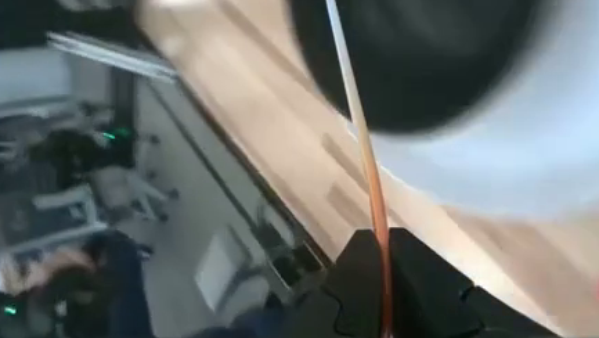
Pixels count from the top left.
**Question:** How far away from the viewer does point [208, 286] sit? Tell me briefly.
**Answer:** 103.8 centimeters from the camera.

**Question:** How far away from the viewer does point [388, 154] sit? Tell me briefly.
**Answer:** 30.8 centimeters from the camera.

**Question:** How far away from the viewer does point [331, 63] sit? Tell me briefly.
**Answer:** 25.2 centimeters from the camera.

